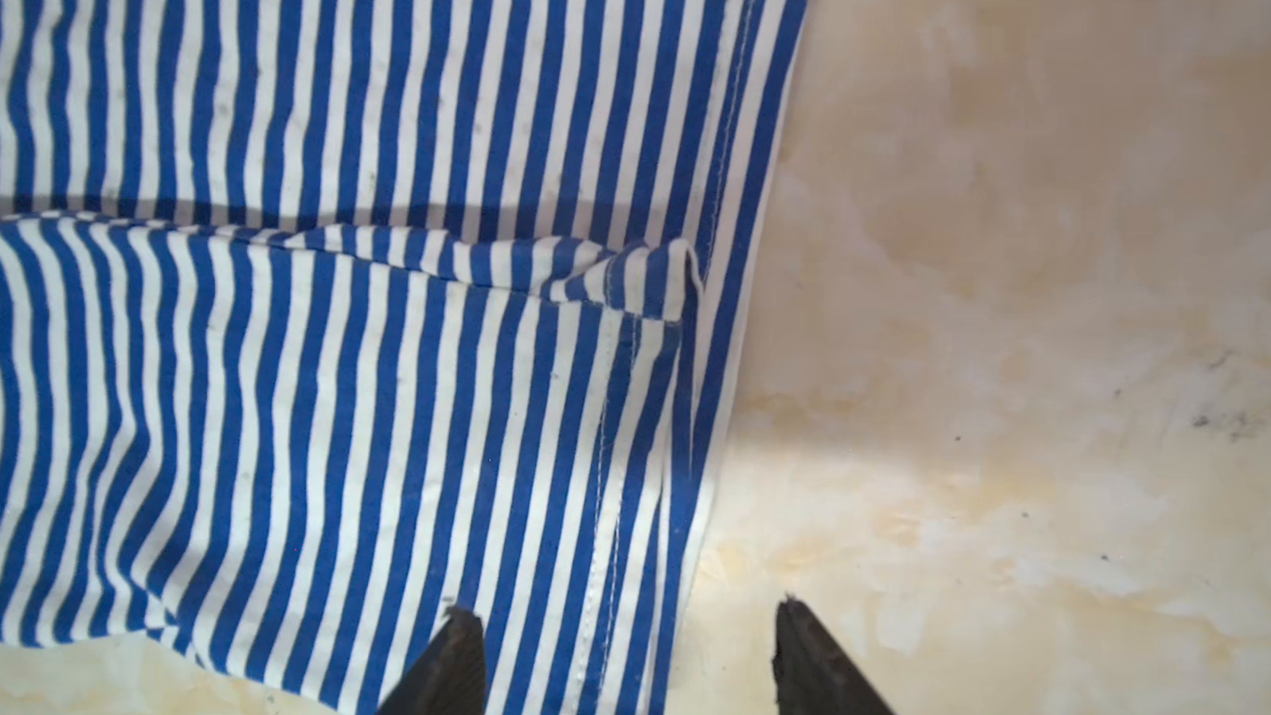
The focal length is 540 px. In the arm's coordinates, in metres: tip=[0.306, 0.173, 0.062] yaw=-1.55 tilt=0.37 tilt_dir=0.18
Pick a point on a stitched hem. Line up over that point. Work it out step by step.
Stitched hem: at (612, 452)
Where the gripper would land: (633, 509)
Offset right in the picture ≈ -0.006 m
Offset up in the picture ≈ 0.015 m
Picture right, in the arm's axes = (cos(yaw), sin(yaw)) = (cos(-1.55), sin(-1.55)) = (0.021, -1.000)
Picture up, in the arm's axes = (-sin(yaw), cos(yaw)) = (1.000, 0.021)
Move = offset right · picture right + offset up · picture up = -0.006 · (0.021, -1.000) + 0.015 · (1.000, 0.021) = (0.015, 0.006) m
Target = tip + move = (0.306, 0.173) + (0.015, 0.006) = (0.321, 0.179) m
Distance to move = √(0.015² + 0.006²) = 0.016 m
Lined up to begin with (within 0.02 m)? 0.016 < 0.02, so yes
